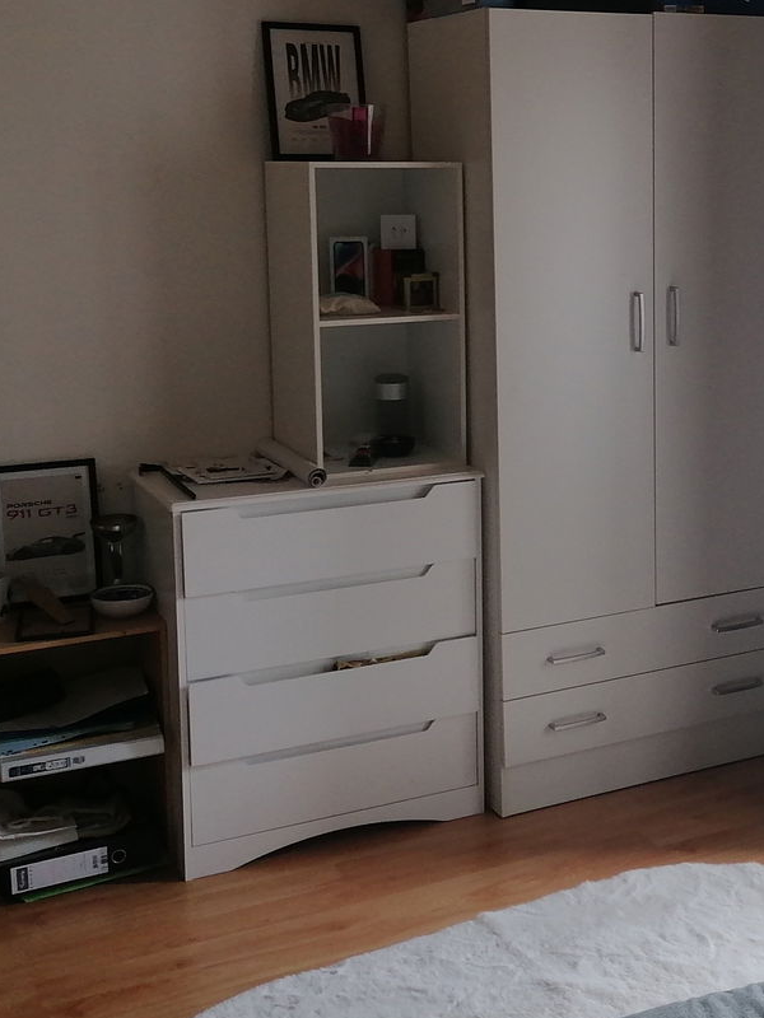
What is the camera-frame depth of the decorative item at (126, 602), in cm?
341.7
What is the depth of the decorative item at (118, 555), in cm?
348.5
